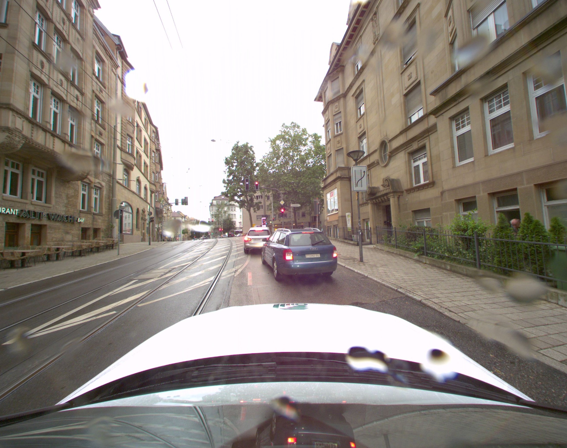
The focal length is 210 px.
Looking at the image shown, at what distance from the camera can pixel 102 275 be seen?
7.69 meters

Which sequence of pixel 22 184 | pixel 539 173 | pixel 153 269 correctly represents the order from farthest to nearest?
1. pixel 22 184
2. pixel 153 269
3. pixel 539 173

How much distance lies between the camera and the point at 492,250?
16.8 ft

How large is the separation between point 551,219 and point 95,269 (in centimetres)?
1491

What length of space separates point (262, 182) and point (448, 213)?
160ft

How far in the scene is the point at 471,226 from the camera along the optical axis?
19.6 feet

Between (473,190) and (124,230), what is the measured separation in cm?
2945

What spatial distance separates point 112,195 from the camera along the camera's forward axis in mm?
17982

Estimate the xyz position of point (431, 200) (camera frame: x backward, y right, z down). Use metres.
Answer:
(-10.19, 6.93, -1.03)

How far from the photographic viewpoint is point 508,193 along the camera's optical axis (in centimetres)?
652

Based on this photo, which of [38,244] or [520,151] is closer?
[520,151]

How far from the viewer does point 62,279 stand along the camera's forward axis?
7.44m

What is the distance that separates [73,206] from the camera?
1372 cm

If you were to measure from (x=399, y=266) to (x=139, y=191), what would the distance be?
30048 mm

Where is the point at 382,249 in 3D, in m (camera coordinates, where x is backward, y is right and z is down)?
(-10.80, 4.86, 1.33)

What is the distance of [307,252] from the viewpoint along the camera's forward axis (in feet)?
17.9

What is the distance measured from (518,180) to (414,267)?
3726mm

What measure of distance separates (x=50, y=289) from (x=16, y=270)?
5.63 m

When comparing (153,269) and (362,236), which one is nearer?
(153,269)

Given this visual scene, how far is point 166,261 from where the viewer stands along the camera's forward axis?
1028 cm

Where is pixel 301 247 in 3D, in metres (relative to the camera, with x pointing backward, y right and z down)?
(-5.50, 0.36, 0.62)

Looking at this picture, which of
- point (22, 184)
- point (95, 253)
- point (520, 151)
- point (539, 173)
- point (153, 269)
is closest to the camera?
point (539, 173)

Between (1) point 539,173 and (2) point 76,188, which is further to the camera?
(2) point 76,188
